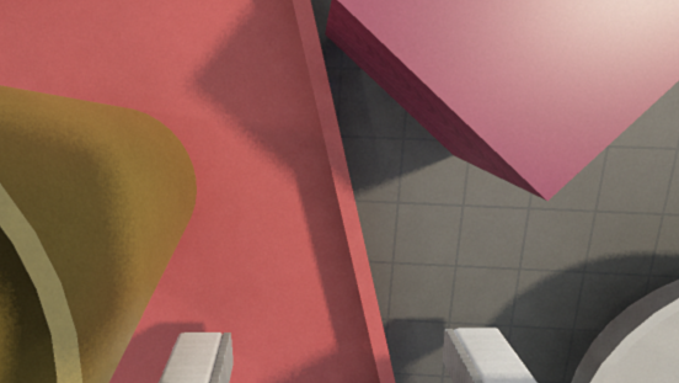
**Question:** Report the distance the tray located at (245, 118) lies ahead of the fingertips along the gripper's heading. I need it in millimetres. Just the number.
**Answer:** 19

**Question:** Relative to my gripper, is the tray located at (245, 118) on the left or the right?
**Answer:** left

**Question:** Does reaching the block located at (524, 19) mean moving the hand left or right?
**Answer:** right

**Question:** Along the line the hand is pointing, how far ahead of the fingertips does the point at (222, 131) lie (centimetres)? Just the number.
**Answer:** 1.9

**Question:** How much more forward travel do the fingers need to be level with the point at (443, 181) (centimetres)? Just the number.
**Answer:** 1.9

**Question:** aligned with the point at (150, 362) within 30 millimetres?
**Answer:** No

